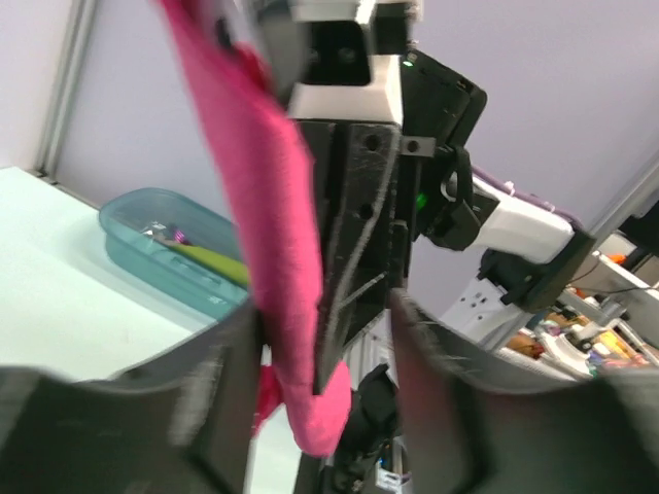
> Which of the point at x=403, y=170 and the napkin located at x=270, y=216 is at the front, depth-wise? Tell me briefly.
The napkin located at x=270, y=216 is the nearer one.
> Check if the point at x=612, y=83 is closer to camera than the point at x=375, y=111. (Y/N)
N
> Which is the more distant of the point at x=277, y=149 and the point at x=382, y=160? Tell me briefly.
the point at x=382, y=160
